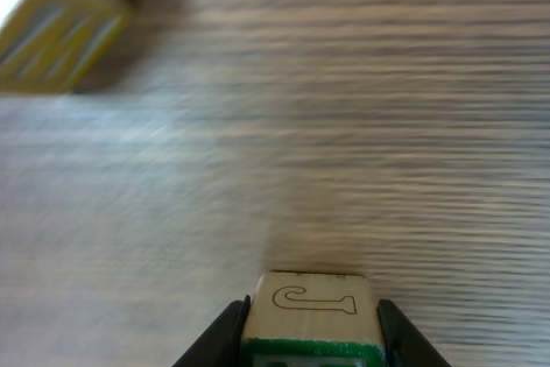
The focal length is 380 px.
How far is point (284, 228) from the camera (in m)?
0.103
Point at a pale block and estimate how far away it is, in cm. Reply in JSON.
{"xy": [311, 341], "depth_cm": 7.4}
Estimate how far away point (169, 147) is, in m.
0.101
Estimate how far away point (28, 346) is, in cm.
11.8
